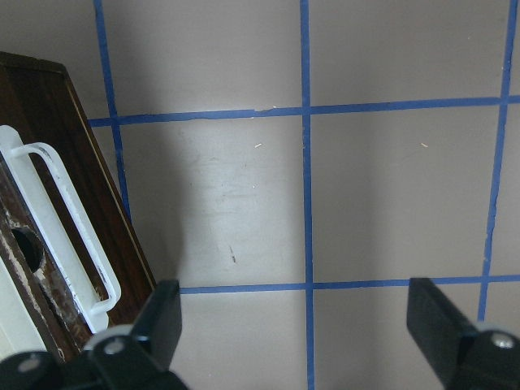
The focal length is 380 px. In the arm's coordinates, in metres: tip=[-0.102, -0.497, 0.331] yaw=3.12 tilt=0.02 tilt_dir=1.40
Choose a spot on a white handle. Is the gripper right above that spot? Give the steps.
White handle: at (15, 152)
Spot straight below the gripper: (282, 165)
Offset right in the image ~ -0.223 m
Offset up in the image ~ 0.041 m
Image right, in the arm's axes = (cos(yaw), sin(yaw)) = (cos(3.12), sin(3.12)) = (-1.000, 0.022)
Image up, in the arm's axes = (-sin(yaw), cos(yaw)) = (-0.022, -1.000)
Move = offset right * image right + offset up * image up = -0.223 * (-1.000, 0.022) + 0.041 * (-0.022, -1.000) = (0.222, -0.046) m
Target = tip + move = (-0.102, -0.497) + (0.222, -0.046) = (0.120, -0.543) m
Length of the move = sqrt(0.222**2 + (-0.046)**2) = 0.227 m
Lined up (within 0.02 m)? 0.227 >= 0.02, so no
